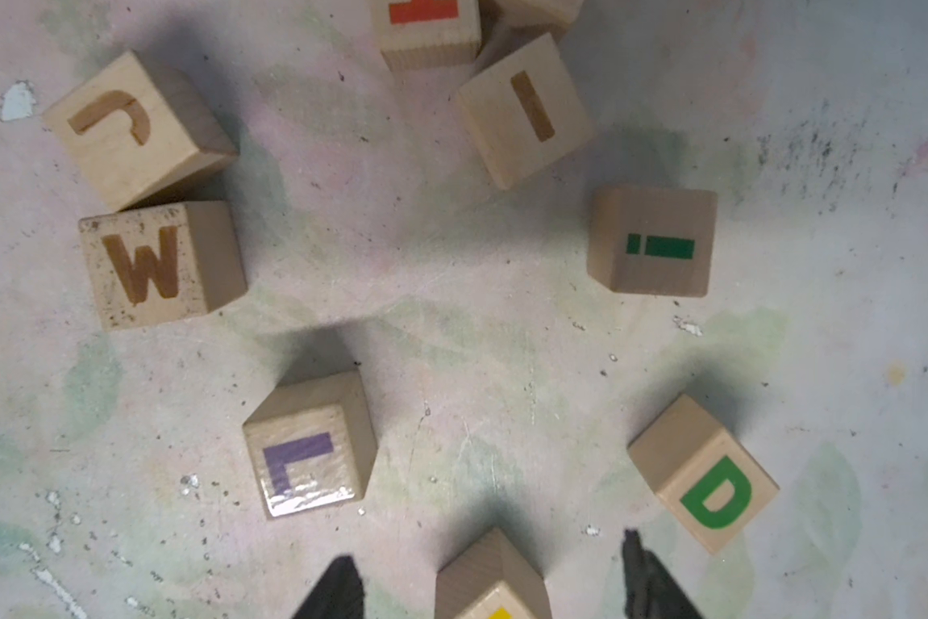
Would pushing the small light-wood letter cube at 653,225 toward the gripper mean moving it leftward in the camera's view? yes
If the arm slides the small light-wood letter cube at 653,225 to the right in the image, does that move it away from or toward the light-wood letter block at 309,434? away from
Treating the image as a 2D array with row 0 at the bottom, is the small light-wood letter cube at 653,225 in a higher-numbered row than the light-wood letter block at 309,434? yes
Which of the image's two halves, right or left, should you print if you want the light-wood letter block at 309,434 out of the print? right
